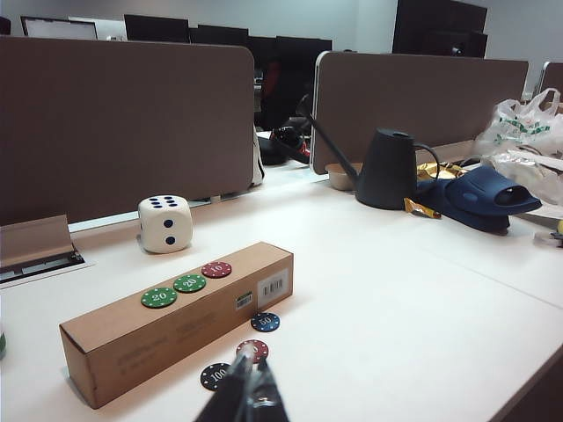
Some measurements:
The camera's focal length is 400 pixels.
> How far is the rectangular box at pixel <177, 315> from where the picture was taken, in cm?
Somewhere near 43.9 centimeters.
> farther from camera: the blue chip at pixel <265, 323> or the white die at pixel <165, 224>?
It's the white die.
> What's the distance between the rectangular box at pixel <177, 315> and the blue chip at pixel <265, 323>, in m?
0.128 meters
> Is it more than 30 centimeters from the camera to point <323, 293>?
Yes.
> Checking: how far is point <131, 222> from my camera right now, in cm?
The depth is 81.8 centimeters.
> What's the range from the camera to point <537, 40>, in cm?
Somewhere near 367.6 centimeters.
